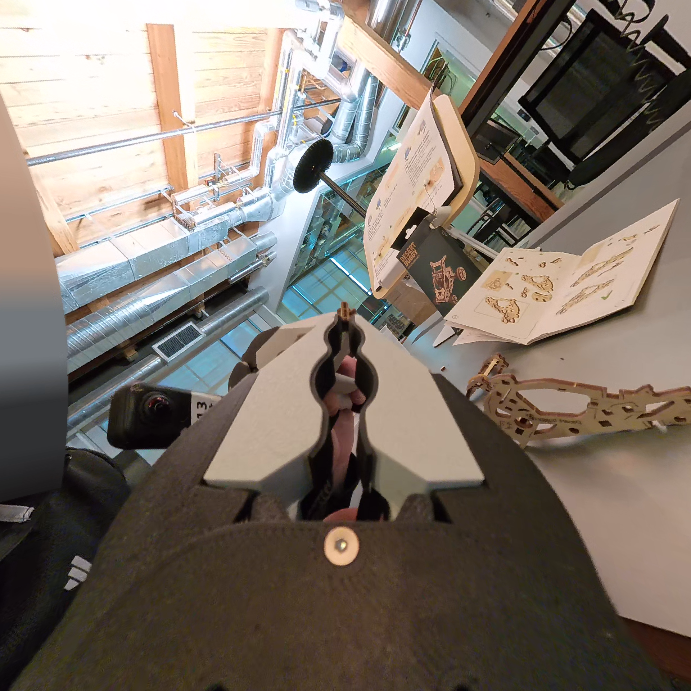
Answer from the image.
I'd like to know the distance between the stand @ (x=419, y=179) and the dark box @ (x=437, y=276). I need it in centimetres.
Answer: 20.4 centimeters
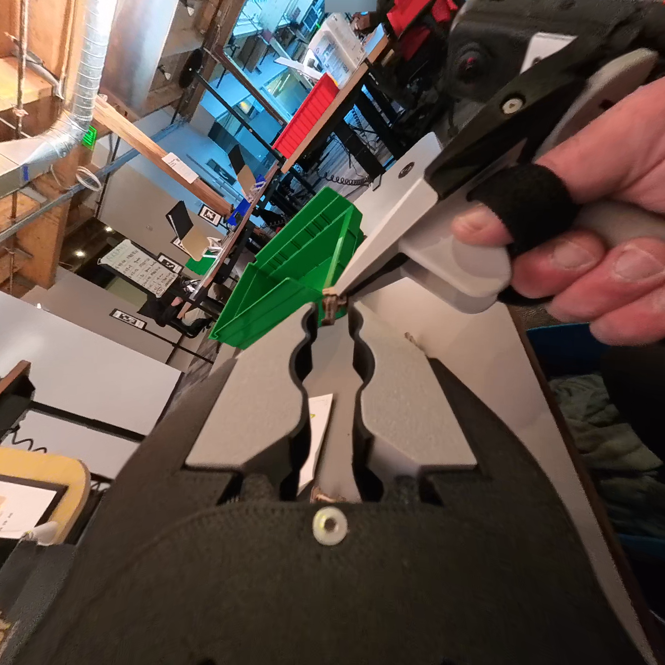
I'd like to know the distance between the green plastic bin @ (x=287, y=266) and the grey table @ (x=450, y=345). I need it in centimetres.
Answer: 44.6 centimeters
